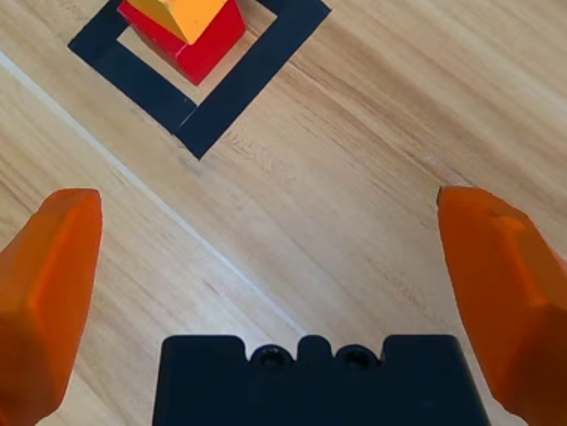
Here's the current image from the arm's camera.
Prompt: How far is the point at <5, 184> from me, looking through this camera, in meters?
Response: About 0.305 meters from the camera.

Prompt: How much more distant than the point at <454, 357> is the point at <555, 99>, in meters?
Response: My estimate is 0.196 meters.

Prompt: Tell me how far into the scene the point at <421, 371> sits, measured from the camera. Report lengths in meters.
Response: The point at <421, 371> sits about 0.080 meters away.

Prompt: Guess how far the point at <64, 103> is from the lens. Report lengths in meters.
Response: Maybe 0.306 meters.

